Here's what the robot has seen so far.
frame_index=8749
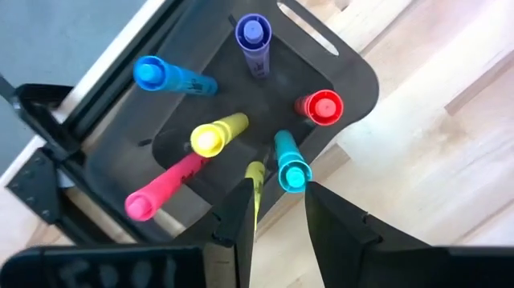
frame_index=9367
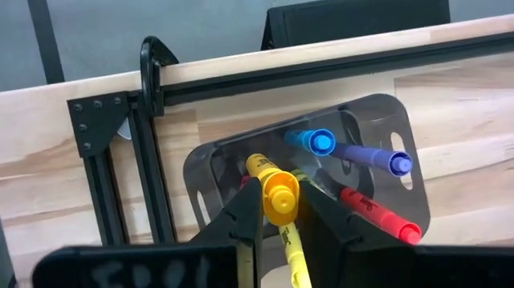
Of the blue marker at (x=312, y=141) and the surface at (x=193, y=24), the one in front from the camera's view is the blue marker at (x=312, y=141).
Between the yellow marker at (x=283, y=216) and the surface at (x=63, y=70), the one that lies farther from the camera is the surface at (x=63, y=70).
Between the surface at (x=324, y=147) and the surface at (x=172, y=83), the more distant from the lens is the surface at (x=172, y=83).
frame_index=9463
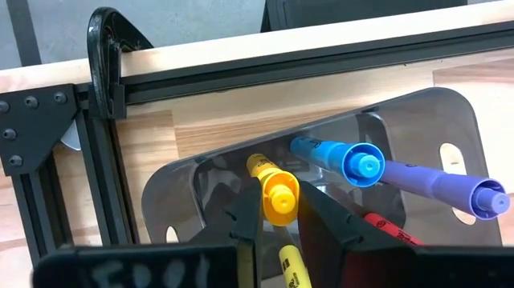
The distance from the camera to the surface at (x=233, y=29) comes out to 101.3 cm.
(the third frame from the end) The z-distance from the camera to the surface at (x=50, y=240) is 30.1 cm.
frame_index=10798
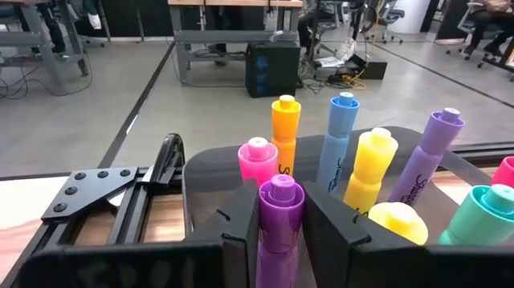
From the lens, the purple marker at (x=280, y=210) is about 9.2 cm away.
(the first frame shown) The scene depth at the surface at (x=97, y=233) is 28.7 cm.
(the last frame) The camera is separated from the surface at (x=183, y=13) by 243.7 cm.
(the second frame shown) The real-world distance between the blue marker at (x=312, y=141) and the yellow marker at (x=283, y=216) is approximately 9.0 cm.
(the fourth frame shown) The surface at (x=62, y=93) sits 252.5 cm from the camera.
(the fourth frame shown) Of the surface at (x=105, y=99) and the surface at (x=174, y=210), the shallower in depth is the surface at (x=174, y=210).
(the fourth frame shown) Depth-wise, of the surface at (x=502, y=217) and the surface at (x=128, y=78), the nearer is the surface at (x=502, y=217).
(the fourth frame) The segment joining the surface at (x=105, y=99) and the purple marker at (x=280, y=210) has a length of 279.9 cm.
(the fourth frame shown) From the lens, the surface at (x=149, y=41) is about 427.8 cm away.
